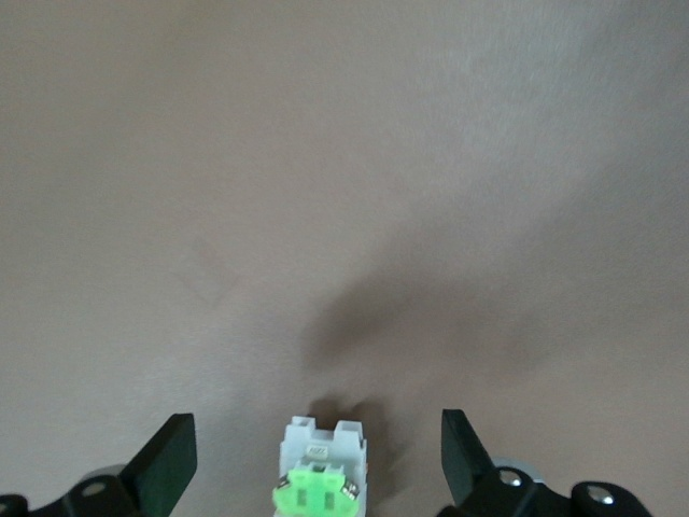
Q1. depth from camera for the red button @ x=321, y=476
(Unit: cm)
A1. approx. 17.2cm

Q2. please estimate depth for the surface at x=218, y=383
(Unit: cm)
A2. approx. 20.4cm

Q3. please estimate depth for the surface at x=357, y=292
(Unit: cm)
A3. approx. 19.0cm

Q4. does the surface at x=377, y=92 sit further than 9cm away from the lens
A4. yep

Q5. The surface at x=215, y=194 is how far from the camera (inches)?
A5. approx. 7.8in

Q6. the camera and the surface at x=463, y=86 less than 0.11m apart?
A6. nope

